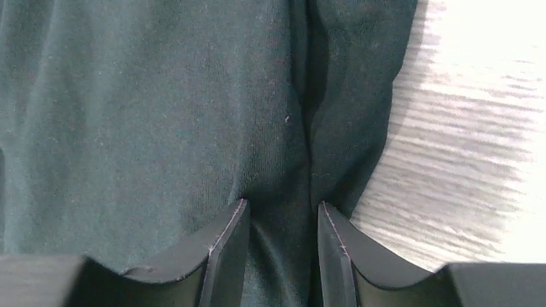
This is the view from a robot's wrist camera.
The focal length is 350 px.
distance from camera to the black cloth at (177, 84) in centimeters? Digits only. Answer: 16.9
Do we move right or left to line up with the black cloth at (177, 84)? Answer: left
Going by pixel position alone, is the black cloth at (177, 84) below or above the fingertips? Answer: above
